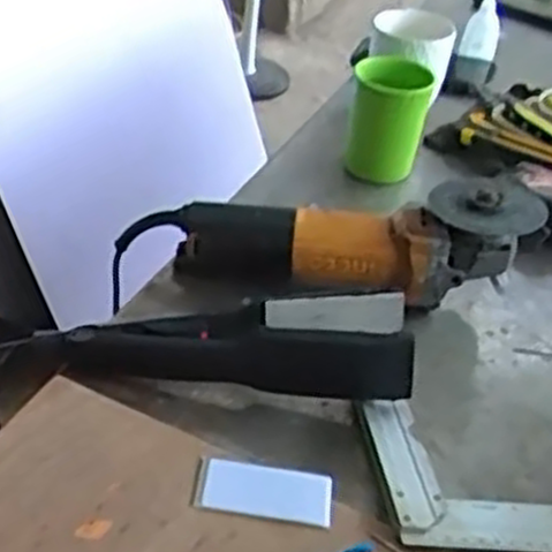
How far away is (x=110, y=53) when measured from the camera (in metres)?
1.975

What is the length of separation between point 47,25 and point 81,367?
1.508 m

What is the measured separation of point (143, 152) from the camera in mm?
1981

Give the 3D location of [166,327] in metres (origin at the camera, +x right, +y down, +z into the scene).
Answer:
(-0.080, 0.038, 0.670)

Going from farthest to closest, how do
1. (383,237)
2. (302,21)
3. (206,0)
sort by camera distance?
(302,21) > (206,0) > (383,237)

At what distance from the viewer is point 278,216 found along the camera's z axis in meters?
0.741

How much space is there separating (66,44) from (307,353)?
1.523 metres

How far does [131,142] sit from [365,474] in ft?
4.860

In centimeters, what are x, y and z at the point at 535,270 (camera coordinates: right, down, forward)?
(22.0, -0.5, 81.4)

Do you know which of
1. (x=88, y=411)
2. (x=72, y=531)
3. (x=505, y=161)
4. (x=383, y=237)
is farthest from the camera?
(x=505, y=161)

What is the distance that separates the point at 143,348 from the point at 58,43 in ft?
4.887

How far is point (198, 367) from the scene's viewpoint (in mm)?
658

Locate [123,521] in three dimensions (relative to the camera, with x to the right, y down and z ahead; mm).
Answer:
(-90, 145, 539)

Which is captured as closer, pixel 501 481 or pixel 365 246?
pixel 501 481

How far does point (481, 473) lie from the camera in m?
0.624

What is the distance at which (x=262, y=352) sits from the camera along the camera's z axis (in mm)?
650

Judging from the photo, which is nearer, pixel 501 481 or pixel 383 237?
pixel 501 481

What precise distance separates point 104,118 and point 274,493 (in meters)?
1.540

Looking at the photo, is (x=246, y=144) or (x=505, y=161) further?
(x=246, y=144)

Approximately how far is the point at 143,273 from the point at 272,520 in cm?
30.4

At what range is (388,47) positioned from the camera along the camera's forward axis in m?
0.937

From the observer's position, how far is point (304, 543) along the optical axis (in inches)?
21.42

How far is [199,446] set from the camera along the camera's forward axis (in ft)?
1.948
